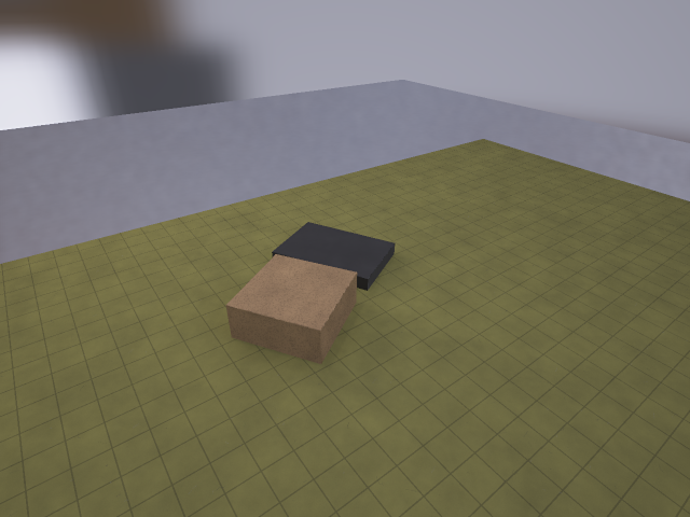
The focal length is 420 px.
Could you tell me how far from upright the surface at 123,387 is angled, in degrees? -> 90
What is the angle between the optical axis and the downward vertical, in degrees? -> 57
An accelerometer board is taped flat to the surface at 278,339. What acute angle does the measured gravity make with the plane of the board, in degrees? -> 0
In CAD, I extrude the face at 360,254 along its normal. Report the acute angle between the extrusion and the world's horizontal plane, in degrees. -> 90
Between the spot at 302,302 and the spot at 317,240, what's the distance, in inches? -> 9
